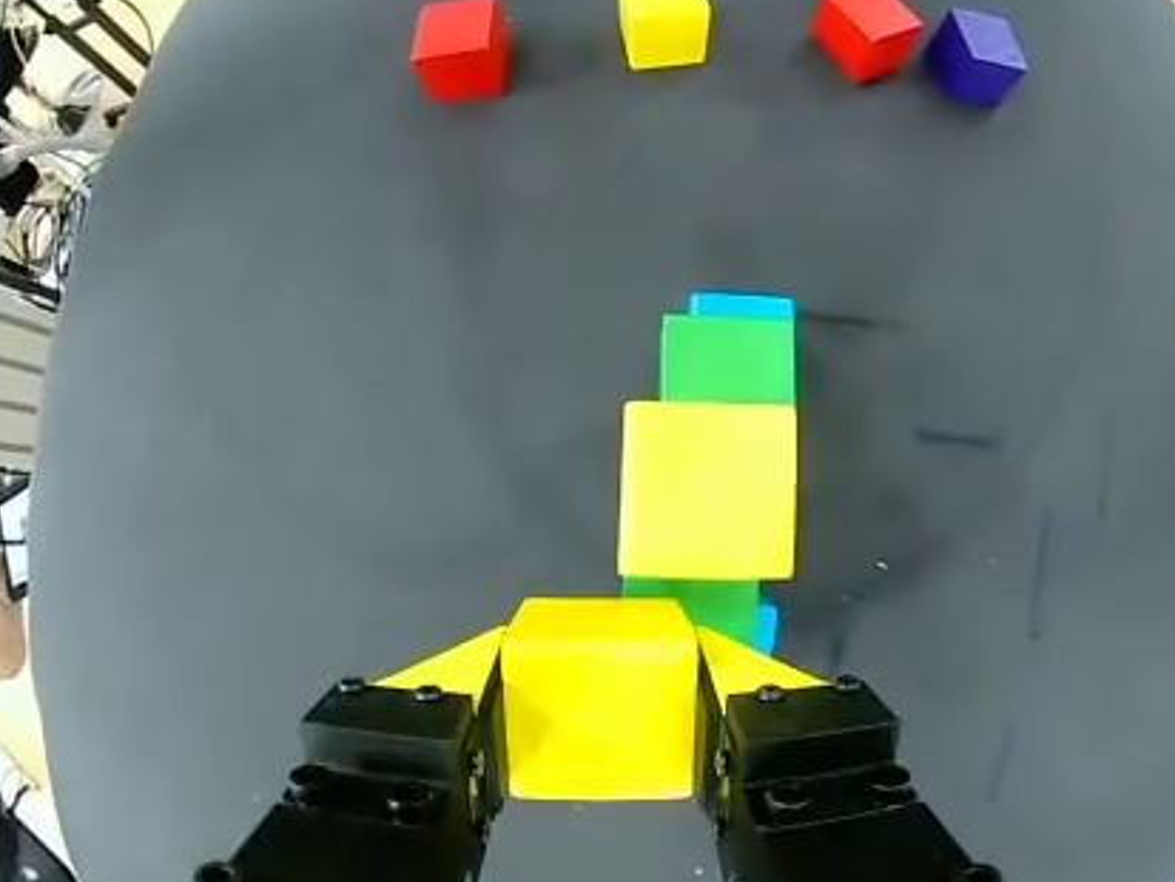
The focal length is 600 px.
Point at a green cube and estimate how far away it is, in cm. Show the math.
Location: (721, 359)
Edges: (661, 359), (795, 359)
Span in pixels = 795 - 661 = 134 px
Actual span ≈ 3.1 cm
Distance = focal length * actual span / span in pixels = 600 * 3.1 / 134 = 13.9 cm
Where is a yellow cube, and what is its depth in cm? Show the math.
Location: (706, 468)
Edges: (705, 579), (710, 405)
Span in pixels = sqrt((710 - 705)^2 + (579 - 405)^2) = 174 px
Actual span ≈ 3.0 cm
Distance = focal length * actual span / span in pixels = 600 * 3.0 / 174 = 10.3 cm
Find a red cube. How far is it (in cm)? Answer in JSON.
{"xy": [866, 27], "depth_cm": 17.8}
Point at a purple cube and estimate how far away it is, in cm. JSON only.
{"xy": [974, 55], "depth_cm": 17.5}
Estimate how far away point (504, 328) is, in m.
0.198
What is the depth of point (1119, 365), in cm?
18.8
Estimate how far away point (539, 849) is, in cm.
17.5
